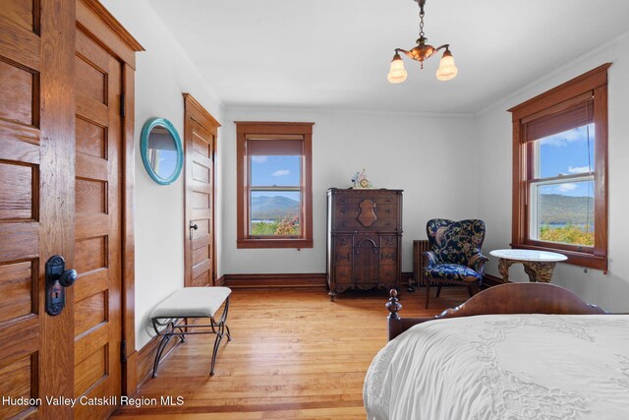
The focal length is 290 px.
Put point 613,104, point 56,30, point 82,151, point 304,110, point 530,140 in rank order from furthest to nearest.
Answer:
point 304,110 > point 530,140 > point 613,104 > point 82,151 > point 56,30

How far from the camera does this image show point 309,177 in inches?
169

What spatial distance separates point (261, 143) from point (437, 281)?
3030 millimetres

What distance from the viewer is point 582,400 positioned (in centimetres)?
69

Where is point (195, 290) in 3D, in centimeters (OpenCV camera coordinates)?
(-102, 69, 243)

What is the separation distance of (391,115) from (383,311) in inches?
113

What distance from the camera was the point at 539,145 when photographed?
11.4 ft

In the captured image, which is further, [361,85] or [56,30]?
[361,85]

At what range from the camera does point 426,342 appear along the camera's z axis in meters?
1.11

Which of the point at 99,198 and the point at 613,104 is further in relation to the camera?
the point at 613,104

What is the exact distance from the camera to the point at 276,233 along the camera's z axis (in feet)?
14.3

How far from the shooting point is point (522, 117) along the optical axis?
11.6 ft

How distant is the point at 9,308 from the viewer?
87 cm

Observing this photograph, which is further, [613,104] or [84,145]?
[613,104]

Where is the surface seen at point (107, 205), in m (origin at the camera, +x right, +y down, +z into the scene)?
(-1.17, -0.03, 1.62)

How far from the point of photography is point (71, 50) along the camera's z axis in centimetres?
106

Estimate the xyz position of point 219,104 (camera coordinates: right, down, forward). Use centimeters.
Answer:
(-131, -146, 396)

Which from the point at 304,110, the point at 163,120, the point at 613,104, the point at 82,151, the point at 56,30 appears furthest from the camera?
the point at 304,110

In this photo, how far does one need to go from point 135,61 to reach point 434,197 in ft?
13.4

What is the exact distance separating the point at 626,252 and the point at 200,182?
4054 millimetres

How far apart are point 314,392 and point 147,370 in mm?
1194

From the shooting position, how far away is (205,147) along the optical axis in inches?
132

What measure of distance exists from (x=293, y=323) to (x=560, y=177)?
10.9 ft
